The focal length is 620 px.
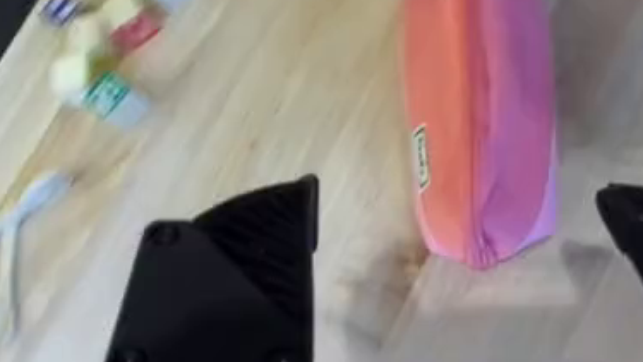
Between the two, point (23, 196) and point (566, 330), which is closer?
point (566, 330)

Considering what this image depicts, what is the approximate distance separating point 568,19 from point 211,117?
0.840 feet

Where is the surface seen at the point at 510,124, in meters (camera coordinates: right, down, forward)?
(0.098, -0.030, 0.325)

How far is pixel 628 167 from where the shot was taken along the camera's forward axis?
371 millimetres

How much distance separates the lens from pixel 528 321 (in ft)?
1.20

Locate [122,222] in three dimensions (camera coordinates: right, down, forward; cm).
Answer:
(-14.7, 3.0, 46.2)

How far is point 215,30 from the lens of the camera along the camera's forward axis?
48.3 cm

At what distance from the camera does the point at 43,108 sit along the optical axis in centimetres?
51.4

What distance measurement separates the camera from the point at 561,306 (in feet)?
1.19

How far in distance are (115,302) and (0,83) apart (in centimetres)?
23.3

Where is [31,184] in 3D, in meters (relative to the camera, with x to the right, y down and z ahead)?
(-0.219, 0.002, 0.472)

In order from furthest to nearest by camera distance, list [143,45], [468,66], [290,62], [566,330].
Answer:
[143,45] → [290,62] → [566,330] → [468,66]

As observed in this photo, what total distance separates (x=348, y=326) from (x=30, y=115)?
0.32 m

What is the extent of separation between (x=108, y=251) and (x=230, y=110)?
0.14m

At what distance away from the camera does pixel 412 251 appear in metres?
0.40

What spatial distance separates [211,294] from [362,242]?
10.41 inches

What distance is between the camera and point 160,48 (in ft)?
1.62

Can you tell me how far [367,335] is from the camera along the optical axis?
0.39m

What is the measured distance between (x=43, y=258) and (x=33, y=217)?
0.118 feet

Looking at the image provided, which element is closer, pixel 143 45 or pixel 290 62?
pixel 290 62

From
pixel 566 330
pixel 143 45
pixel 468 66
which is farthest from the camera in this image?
pixel 143 45

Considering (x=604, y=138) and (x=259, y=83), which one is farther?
(x=259, y=83)

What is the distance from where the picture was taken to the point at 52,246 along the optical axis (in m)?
0.47
